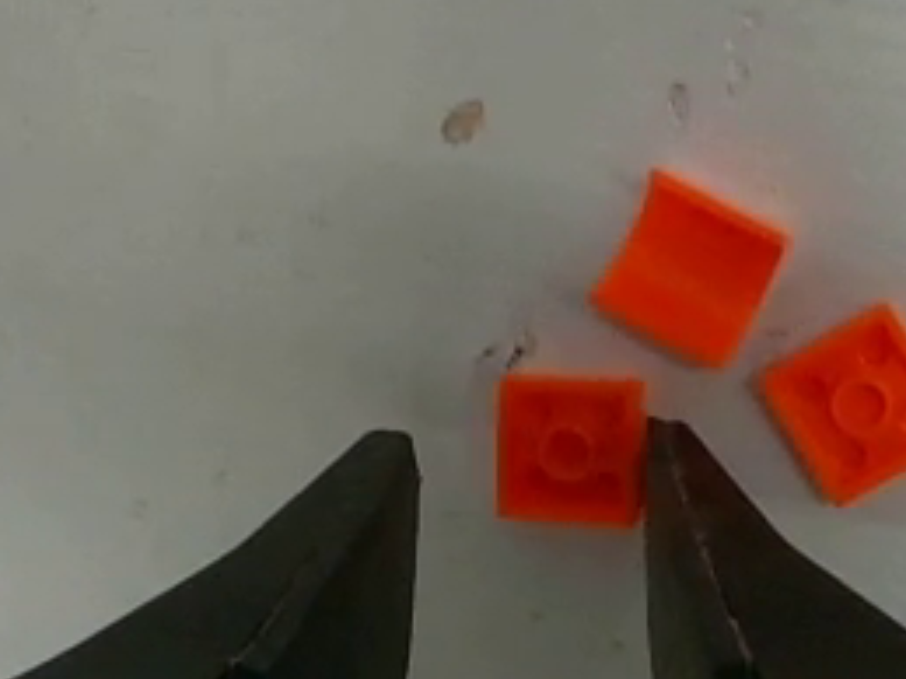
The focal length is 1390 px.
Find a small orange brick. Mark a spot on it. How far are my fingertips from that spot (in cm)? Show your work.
Where the fingertips would meet: at (528, 459), depth ~ 14.9 cm
Small orange brick: at (571, 449), depth ~ 15.3 cm
Forward = object depth - fingertip depth = 15.3 - 14.9 = 0.4 cm
Right of the fingertips ~ 0.5 cm
Down from the fingertips ~ 0.0 cm
Distance = sqrt(forward**2 + right**2 + down**2) = sqrt(0.4**2 + 0.5**2 + 0.0**2) = 0.6 cm
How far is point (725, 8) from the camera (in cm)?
14.8
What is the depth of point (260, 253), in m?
0.16
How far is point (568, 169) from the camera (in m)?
0.15
